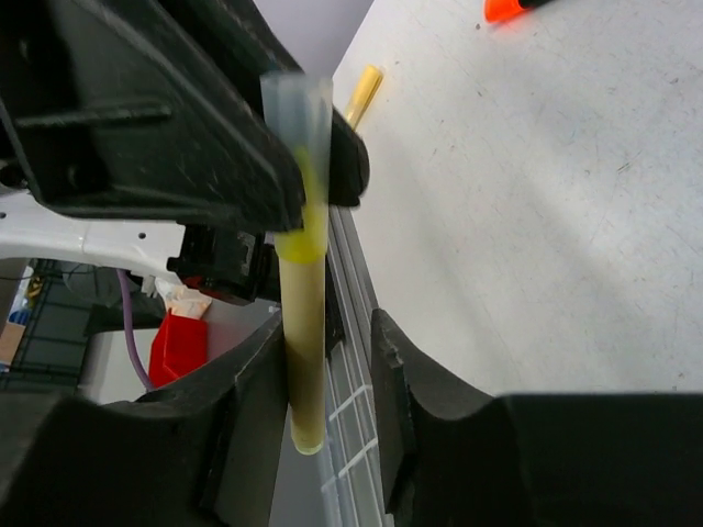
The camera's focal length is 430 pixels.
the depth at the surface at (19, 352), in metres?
2.179 metres
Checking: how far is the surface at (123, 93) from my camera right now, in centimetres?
9.7 centimetres
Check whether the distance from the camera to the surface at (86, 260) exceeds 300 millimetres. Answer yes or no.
yes
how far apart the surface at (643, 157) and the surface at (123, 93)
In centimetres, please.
23.0 centimetres
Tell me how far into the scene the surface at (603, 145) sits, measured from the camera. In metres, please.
0.232 metres
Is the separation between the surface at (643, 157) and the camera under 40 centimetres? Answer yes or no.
yes
